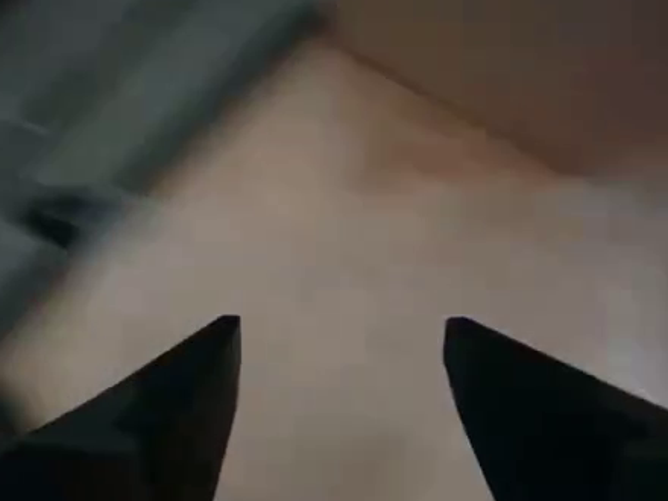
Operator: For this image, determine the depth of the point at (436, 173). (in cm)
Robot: 41 centimeters
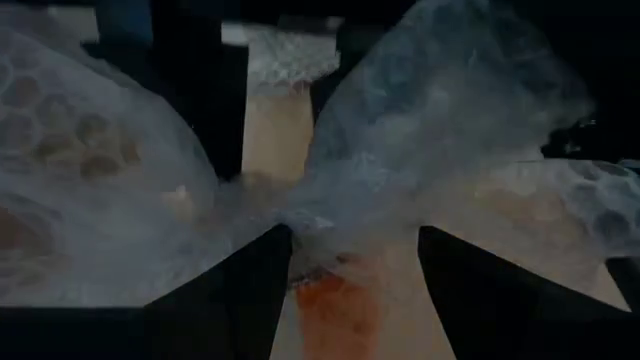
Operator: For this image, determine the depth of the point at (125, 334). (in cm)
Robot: 3 centimeters
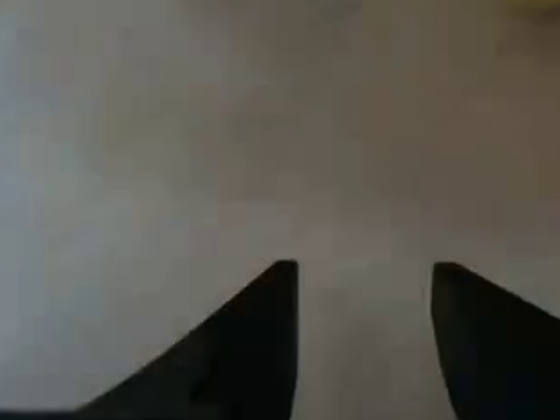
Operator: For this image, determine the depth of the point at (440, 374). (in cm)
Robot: 13 centimeters
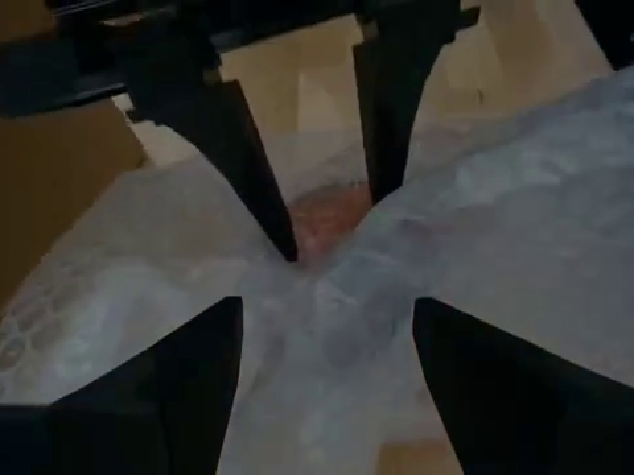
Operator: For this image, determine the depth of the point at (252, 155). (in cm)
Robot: 13 centimeters
